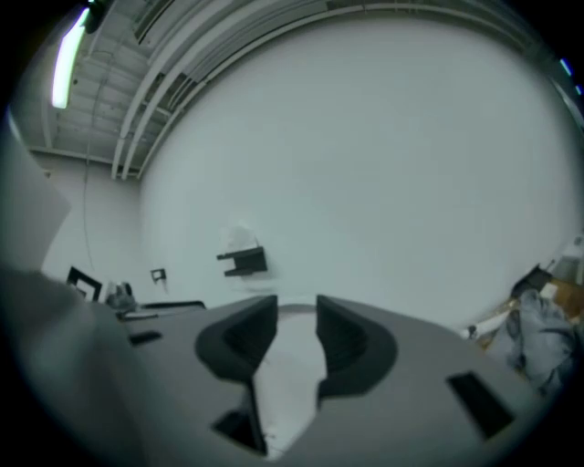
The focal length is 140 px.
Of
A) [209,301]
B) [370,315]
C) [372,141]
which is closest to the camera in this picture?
[370,315]

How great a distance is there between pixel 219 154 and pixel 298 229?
59.8 centimetres

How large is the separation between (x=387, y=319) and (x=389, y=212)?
395mm

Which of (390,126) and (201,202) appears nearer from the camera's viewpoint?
(390,126)

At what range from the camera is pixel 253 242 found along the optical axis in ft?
1.709

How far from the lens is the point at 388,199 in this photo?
0.364 m

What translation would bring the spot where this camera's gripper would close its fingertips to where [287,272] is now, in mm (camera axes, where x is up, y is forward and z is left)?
(-105, 375, 19)

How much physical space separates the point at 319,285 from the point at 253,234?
1.037 feet

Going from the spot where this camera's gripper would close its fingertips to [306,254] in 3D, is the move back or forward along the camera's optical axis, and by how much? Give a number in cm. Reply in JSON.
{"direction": "forward", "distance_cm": 35.1}

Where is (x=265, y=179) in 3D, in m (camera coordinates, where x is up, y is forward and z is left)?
(0.196, 0.516, 0.118)

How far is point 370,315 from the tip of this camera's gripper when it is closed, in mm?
65

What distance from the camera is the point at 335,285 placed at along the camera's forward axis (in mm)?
422

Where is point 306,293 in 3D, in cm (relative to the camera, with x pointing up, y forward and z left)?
(-22.8, 45.5, -3.9)

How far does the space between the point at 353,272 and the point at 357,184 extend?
27.6cm

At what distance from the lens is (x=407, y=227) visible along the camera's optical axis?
1.127 feet

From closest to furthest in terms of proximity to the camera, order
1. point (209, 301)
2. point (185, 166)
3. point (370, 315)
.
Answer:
point (370, 315) → point (209, 301) → point (185, 166)

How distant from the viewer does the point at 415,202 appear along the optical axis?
13.08 inches

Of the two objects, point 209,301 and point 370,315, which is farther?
point 209,301

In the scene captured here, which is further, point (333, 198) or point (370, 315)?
point (333, 198)

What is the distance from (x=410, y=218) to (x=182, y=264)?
1208 millimetres

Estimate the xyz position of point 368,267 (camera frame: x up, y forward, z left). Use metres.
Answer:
(-0.121, 0.386, -0.226)

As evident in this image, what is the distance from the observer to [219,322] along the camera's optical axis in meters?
0.057

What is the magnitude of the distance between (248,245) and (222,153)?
0.515 metres

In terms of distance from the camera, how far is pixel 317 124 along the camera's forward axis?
1.441ft

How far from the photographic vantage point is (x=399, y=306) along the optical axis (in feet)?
1.126

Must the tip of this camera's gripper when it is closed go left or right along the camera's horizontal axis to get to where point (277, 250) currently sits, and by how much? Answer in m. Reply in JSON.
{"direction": "left", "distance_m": 0.056}

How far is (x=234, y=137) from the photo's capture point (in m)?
0.586
